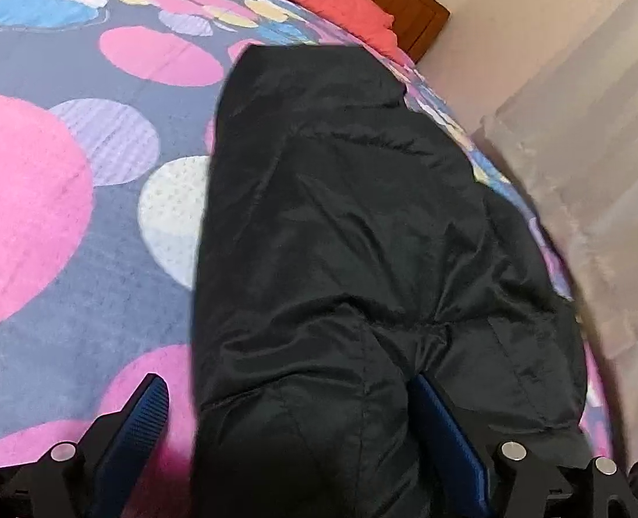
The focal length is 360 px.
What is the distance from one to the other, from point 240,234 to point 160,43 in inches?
11.03

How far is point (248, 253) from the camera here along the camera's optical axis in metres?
0.147

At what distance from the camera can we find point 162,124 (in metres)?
0.225

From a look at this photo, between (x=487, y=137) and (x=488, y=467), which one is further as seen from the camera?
(x=487, y=137)

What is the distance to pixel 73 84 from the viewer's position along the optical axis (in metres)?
0.191

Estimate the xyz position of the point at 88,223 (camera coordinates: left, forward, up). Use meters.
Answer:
(0.112, 0.150, 0.020)

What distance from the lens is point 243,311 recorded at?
13.1 cm

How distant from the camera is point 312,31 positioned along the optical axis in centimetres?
70.5

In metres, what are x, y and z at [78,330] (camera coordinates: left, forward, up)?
(0.097, 0.120, -0.028)

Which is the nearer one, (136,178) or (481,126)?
(136,178)

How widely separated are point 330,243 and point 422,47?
5.866 ft

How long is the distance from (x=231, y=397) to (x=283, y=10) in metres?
0.928

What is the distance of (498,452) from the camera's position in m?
0.068

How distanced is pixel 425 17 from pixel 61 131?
1785 millimetres

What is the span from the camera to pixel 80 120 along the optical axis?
0.589ft

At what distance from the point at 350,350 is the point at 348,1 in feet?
4.423

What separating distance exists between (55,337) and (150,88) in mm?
215

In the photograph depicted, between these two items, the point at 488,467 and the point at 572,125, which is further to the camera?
the point at 572,125

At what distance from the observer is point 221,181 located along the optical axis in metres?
0.182

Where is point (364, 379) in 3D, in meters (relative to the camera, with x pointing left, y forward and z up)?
(-0.016, 0.116, -0.041)

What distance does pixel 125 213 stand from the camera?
168 mm

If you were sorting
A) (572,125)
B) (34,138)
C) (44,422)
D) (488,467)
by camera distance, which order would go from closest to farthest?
(488,467) < (44,422) < (34,138) < (572,125)

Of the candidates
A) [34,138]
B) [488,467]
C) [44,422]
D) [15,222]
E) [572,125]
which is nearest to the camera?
[488,467]
